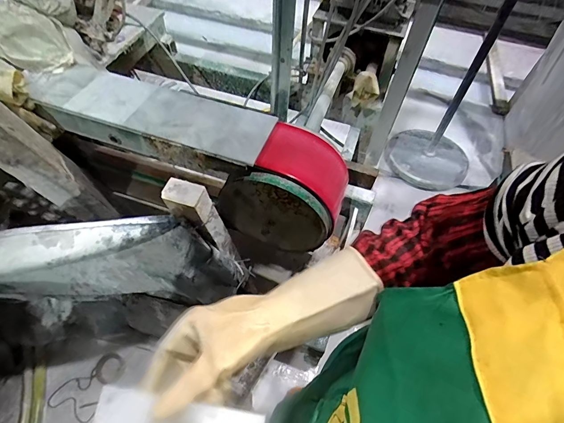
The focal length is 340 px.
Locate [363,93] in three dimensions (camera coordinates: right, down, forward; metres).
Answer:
(0.263, -0.380, 1.086)

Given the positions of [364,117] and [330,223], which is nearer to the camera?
[330,223]

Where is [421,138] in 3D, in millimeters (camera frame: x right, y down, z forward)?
(734, -383, 1773)

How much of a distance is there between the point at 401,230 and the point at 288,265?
103.4cm

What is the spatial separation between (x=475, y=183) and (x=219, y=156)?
1.452 meters

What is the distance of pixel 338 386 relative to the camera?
34.6cm

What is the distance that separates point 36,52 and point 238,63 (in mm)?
1477

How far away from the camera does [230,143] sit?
69.8 centimetres

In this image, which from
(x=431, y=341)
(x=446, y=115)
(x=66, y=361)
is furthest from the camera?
(x=446, y=115)

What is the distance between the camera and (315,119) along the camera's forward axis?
969 millimetres

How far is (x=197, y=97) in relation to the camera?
76.3cm

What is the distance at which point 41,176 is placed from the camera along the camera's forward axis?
762 millimetres

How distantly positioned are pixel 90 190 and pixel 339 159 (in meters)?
0.644

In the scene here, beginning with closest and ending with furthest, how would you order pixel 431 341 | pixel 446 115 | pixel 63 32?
pixel 431 341, pixel 63 32, pixel 446 115

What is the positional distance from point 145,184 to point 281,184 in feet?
1.728

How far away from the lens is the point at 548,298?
16.6 cm

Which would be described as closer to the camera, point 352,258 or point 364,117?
point 352,258

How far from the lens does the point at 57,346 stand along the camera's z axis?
1132 mm

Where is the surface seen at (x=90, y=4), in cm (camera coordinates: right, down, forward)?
(-52.8, -57.1, 93.0)

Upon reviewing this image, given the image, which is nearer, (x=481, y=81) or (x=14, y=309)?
(x=14, y=309)

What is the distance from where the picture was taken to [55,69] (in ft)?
2.617

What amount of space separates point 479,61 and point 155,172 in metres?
1.409

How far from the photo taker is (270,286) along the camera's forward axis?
1.374 metres
